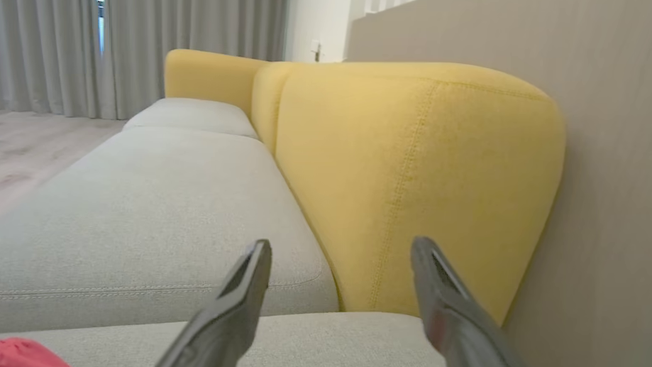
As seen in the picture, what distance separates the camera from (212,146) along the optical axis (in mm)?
1154

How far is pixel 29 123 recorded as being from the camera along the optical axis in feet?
8.576

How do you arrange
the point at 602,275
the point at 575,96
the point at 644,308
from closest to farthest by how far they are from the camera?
1. the point at 644,308
2. the point at 602,275
3. the point at 575,96

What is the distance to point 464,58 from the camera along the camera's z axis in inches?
33.85

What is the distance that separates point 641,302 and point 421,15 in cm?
92.4

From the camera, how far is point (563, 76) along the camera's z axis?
0.589 meters

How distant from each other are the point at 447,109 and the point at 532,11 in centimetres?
37.8

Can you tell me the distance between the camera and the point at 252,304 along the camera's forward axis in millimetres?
87

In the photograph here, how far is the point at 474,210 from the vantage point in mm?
501

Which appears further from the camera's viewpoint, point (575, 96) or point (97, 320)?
point (575, 96)

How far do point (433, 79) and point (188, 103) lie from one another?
1.877 m

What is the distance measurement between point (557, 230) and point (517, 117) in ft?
0.715

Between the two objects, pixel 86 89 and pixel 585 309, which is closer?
pixel 585 309

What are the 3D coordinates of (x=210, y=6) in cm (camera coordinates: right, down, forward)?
(-98.0, -149.9, 316.0)

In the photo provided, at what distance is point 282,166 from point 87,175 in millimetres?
624

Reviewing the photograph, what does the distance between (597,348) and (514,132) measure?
1.123ft

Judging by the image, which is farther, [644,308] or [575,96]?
[575,96]

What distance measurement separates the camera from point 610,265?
0.474m

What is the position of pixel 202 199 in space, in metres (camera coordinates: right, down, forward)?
(-0.247, 0.033, 0.709)

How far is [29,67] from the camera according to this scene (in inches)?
115.14

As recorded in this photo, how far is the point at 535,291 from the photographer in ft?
1.899

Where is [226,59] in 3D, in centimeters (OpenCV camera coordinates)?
(-68.4, -84.5, 254.0)

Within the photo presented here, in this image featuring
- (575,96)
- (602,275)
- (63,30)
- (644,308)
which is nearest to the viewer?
(644,308)
